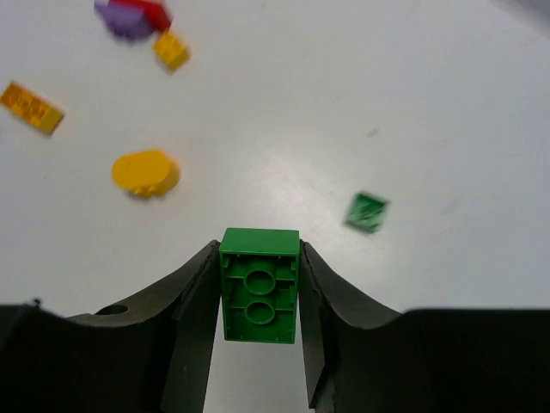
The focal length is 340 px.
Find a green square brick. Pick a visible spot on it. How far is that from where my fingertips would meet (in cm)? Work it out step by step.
Where the fingertips would meet: at (261, 249), depth ≈ 14.9 cm
Green square brick: at (367, 211), depth ≈ 33.4 cm
Forward = object depth - fingertip depth = 33.4 - 14.9 = 18.5 cm
Right of the fingertips ≈ 9.8 cm
Down from the fingertips ≈ -1.7 cm
Straight-line distance = sqrt(forward^2 + right^2 + down^2) = sqrt(18.5^2 + 9.8^2 + (-1.7)^2) = 21.0 cm
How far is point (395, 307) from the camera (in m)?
0.335
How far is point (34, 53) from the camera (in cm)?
42.0
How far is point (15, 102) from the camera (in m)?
0.388
